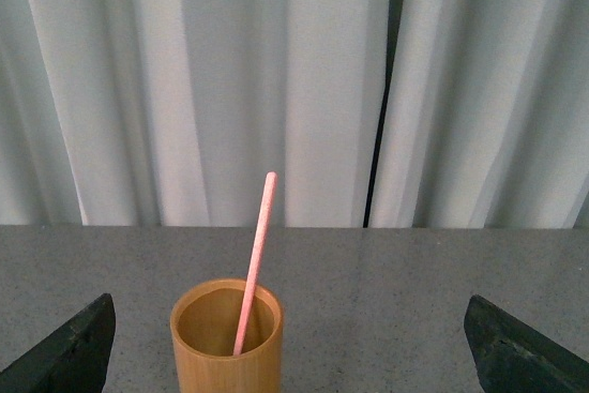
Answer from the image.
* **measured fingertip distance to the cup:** 8.4 inches.
